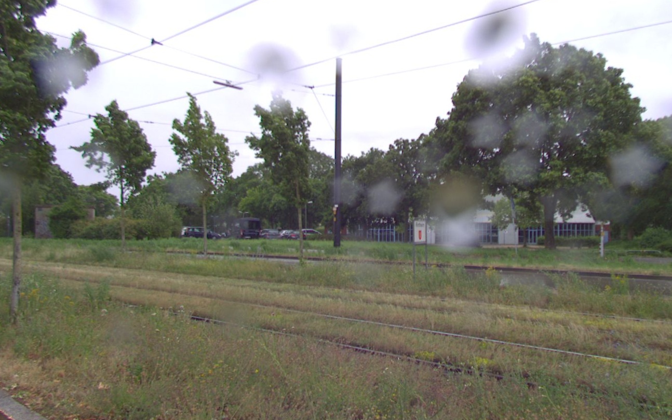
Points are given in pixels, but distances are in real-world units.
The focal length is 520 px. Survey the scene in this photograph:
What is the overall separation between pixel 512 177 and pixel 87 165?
2067 cm

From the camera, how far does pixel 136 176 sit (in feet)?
81.6

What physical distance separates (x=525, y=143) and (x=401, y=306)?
19760 millimetres

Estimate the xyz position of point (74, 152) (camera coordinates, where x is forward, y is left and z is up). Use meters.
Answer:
(23.99, 11.67, 2.50)

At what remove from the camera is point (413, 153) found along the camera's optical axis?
147 ft

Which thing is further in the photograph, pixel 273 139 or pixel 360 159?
pixel 360 159

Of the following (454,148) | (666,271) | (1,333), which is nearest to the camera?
(1,333)

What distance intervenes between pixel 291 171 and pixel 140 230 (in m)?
31.3

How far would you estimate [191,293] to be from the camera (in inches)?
472

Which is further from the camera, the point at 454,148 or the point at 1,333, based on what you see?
the point at 454,148

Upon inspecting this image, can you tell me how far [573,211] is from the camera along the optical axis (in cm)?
3529

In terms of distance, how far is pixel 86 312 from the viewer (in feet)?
28.0

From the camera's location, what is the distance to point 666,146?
28.1 meters

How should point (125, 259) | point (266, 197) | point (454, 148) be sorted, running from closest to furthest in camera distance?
point (125, 259), point (454, 148), point (266, 197)

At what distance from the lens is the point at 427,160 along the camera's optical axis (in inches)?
1581

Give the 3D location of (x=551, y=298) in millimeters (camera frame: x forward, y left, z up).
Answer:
(9864, -4216, -1689)

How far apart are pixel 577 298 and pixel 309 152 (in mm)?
10312

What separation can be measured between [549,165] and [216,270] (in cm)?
1985

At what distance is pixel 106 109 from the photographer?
982 inches

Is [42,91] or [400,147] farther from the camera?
[400,147]

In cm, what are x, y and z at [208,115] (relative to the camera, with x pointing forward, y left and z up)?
(2081, 499, 361)

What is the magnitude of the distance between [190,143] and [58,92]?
43.0 ft

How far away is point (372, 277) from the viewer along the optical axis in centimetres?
1360
